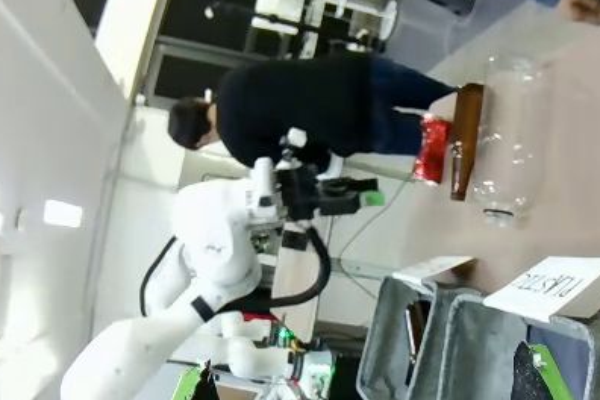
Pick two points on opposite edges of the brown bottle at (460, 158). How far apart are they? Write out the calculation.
Actual size ≈ 19.7 cm
Endpoints: (455, 200), (471, 83)
Size in the image = √((471 - 455)² + (200 - 83)²) = 118 px
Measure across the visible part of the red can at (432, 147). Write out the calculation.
Actual size ≈ 12.7 cm
Endpoints: (426, 182), (437, 118)
Size in the image = √((437 - 426)² + (182 - 118)²) = 65 px
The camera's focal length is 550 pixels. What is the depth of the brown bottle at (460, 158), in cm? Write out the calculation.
Depth = focal length × actual size / size in the image = 550 × 19.7 / 118 = 91.8 cm
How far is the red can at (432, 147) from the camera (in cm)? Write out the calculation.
Depth = focal length × actual size / size in the image = 550 × 12.7 / 65 = 107.5 cm
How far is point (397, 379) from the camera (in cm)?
99.0
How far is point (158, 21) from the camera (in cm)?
515.9
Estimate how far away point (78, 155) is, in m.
3.972
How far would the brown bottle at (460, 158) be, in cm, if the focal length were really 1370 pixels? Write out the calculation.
Depth = focal length × actual size / size in the image = 1370 × 19.7 / 118 = 228.7 cm
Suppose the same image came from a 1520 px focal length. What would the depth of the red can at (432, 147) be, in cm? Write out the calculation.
Depth = focal length × actual size / size in the image = 1520 × 12.7 / 65 = 297.0 cm
